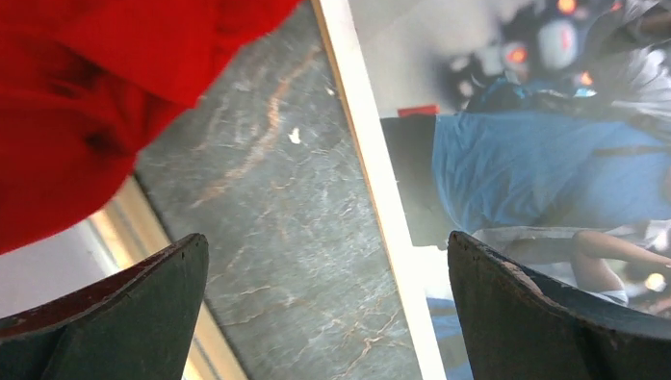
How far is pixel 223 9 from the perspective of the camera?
237 mm

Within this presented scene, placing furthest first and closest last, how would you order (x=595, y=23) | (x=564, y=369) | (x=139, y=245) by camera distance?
(x=139, y=245)
(x=595, y=23)
(x=564, y=369)

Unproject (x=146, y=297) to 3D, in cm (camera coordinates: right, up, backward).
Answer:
(-4.5, -2.6, -9.8)

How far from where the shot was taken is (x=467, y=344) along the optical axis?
0.13 metres

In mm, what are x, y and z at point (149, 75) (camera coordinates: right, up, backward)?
(-113, 69, -249)

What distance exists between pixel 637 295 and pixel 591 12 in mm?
173

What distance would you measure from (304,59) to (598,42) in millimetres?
165

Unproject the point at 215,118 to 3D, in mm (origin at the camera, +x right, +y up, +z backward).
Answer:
(-83, 49, -287)

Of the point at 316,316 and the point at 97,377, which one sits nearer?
the point at 97,377

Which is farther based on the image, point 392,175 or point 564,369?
point 392,175

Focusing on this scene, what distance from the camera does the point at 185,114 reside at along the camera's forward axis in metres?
0.29

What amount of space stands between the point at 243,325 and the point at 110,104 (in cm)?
19.4

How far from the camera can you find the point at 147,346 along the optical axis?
9.9 cm

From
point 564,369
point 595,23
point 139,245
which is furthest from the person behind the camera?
point 139,245

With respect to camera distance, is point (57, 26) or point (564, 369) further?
point (57, 26)

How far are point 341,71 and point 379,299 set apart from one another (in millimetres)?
162

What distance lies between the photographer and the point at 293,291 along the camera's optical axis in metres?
0.32

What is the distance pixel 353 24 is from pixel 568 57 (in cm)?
12.1

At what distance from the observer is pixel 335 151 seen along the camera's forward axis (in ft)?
0.90

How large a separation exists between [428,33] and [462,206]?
108 millimetres

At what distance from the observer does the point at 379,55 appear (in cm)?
24.9

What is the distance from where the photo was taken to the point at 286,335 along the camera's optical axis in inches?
12.97

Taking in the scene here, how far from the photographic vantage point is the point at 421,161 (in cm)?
26.3
